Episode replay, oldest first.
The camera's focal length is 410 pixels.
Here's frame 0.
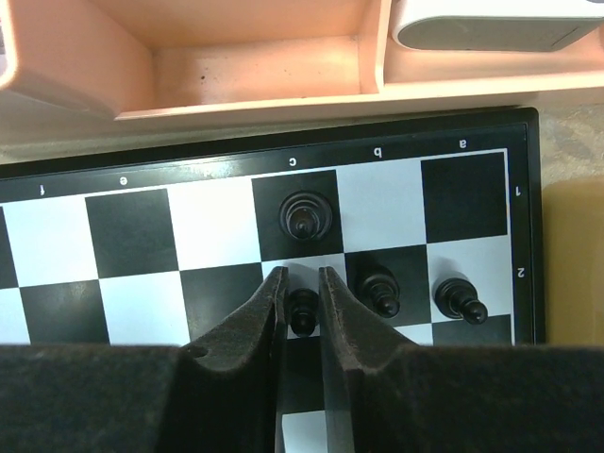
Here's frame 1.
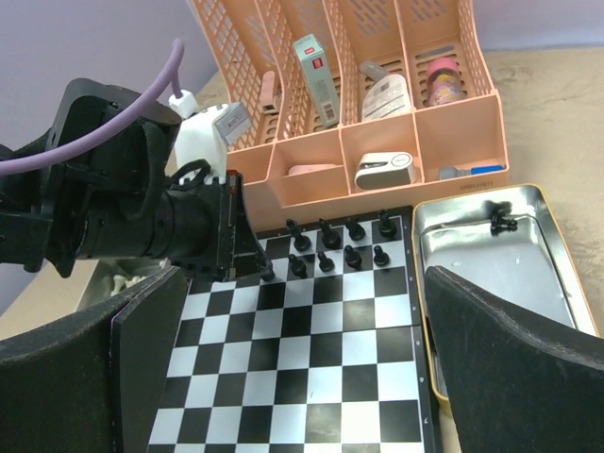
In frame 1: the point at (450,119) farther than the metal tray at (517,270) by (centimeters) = 5.7
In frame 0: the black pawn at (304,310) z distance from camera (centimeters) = 15.0
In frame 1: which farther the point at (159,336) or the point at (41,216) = point at (41,216)
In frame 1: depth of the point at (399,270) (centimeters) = 39.9
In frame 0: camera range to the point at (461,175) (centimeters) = 15.2
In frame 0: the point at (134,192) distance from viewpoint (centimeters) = 15.3
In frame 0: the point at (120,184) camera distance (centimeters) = 15.3
